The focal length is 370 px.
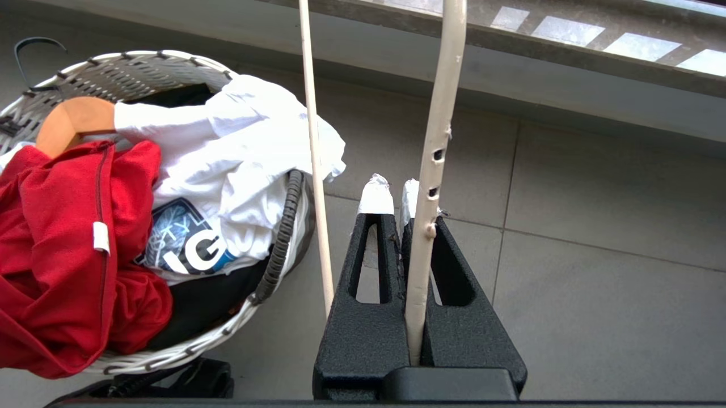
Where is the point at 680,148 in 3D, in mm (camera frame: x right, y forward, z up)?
(615, 714, 109)

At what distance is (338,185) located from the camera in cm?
73.6

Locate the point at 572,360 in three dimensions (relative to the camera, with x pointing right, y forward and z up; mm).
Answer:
(391, 693, -295)

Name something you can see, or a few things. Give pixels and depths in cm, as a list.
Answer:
- garment [57,255]: 29.9 cm

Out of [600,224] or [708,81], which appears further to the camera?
[600,224]

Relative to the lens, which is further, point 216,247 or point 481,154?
point 481,154

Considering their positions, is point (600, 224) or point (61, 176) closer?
point (61, 176)

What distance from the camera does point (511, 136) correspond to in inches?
28.98

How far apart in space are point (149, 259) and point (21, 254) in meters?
0.097

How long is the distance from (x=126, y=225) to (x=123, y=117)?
12.5 cm

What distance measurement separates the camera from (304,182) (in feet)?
1.234

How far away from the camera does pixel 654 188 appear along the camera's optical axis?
2.406 feet

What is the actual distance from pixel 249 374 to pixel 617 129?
83.7 centimetres

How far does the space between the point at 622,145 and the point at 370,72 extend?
52.5 cm

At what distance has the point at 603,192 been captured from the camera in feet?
2.401

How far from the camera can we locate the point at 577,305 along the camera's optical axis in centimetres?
70.8

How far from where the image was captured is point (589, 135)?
29.01 inches

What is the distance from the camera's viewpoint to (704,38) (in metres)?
0.487
